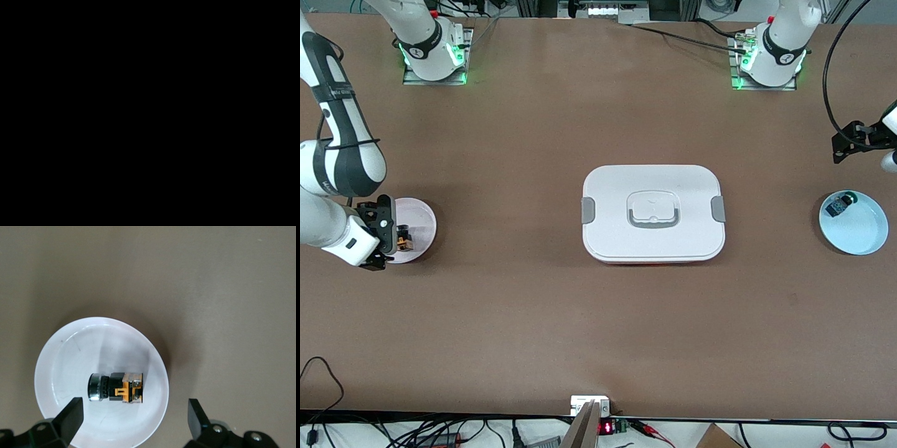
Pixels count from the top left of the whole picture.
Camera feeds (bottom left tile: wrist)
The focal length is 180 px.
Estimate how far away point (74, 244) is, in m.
0.244
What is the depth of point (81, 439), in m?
0.253
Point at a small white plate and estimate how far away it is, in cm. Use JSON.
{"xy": [60, 360], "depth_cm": 25.6}
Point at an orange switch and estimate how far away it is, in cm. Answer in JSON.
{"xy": [118, 388], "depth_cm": 21.4}
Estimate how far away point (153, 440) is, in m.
0.252
